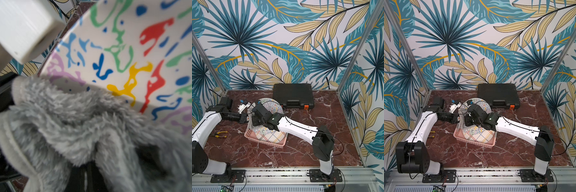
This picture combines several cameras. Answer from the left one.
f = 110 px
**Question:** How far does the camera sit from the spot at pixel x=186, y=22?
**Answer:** 5.1cm

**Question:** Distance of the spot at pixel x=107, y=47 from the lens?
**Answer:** 5.4cm

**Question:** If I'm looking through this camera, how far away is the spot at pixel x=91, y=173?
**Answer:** 6.7cm

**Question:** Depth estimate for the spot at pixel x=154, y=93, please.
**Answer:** 6.7cm

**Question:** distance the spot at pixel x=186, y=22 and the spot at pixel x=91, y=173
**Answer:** 8.7cm

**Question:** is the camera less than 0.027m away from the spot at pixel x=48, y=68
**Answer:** no

